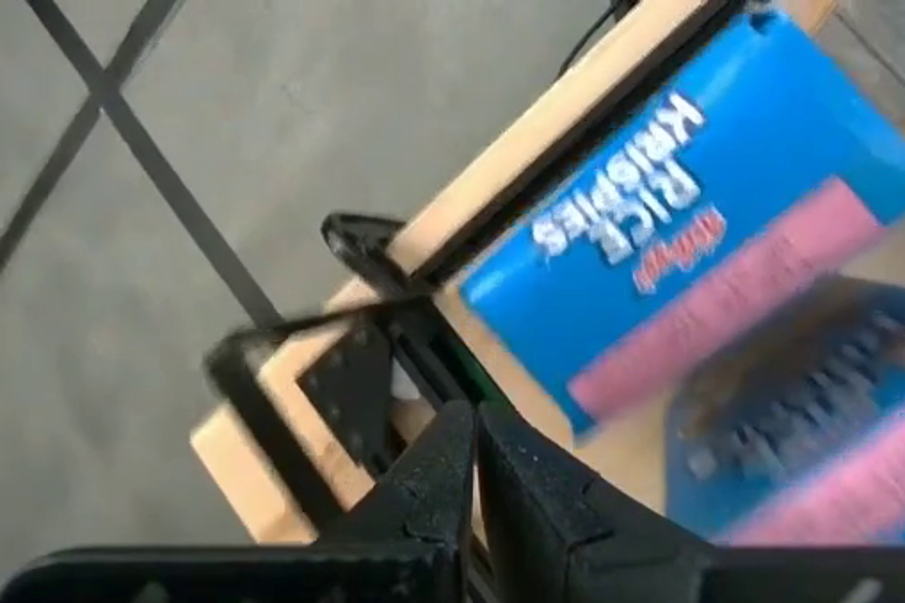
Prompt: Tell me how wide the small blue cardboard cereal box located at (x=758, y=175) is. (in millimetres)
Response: I'd say 40 mm.

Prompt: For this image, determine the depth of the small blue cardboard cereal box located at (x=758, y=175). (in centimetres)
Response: Its depth is about 9.0 cm.

